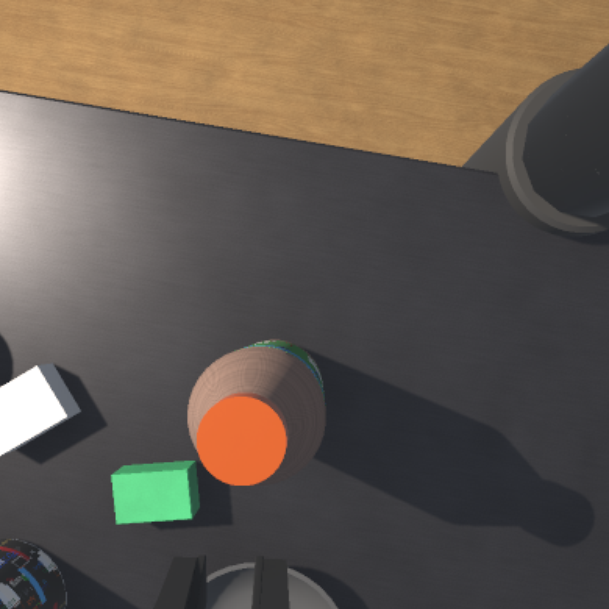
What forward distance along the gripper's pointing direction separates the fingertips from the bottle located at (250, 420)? roughly 8.5 cm
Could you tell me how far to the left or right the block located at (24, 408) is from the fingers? left 14.3 cm
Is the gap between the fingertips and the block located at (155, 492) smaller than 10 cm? no
